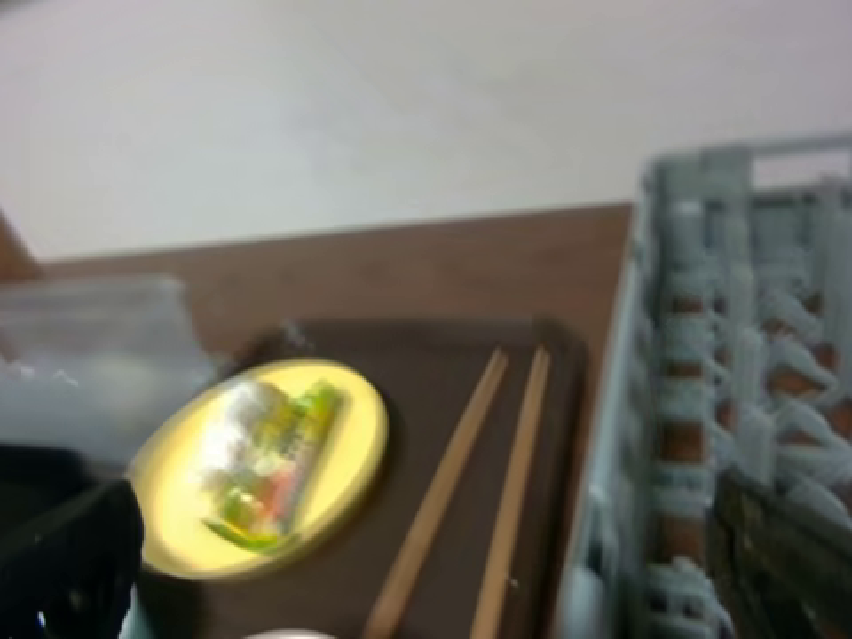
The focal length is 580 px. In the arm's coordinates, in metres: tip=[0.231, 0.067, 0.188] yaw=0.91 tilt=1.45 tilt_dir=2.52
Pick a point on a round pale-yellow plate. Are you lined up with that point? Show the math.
Round pale-yellow plate: pixel (189, 552)
Spot straight below the gripper: below the image
Offset right in the image ≈ -0.204 m
Offset up in the image ≈ 0.164 m
Image right, in the arm's axes = (cos(yaw), sin(yaw)) = (cos(0.91), sin(0.91)) = (0.614, 0.790)
Image up, in the arm's axes = (-sin(yaw), cos(yaw)) = (-0.790, 0.614)
Move = offset right * image right + offset up * image up = -0.204 * (0.614, 0.790) + 0.164 * (-0.790, 0.614) = (-0.255, -0.060) m
New position = tip + move = (0.231, 0.067) + (-0.255, -0.060) = (-0.024, 0.007) m
Distance to move = sqrt((-0.255)^2 + (-0.060)^2) = 0.262 m
Lined up (within 0.02 m)? 0.262 >= 0.02, so no
